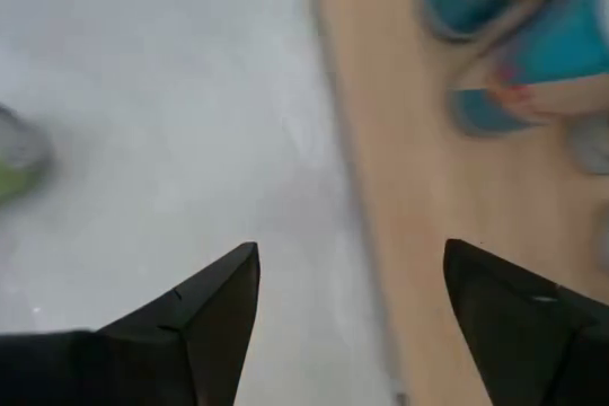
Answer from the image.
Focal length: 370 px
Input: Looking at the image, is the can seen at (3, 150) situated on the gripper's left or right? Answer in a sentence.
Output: With respect to the fingers, the can seen at (3, 150) is located on the left.
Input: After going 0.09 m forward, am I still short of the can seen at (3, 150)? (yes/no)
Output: yes
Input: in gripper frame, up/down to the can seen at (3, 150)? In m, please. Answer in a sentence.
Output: The TCP, moving up or down in the tool frame to center on the can seen at (3, 150), needs to go 0.005 m up.
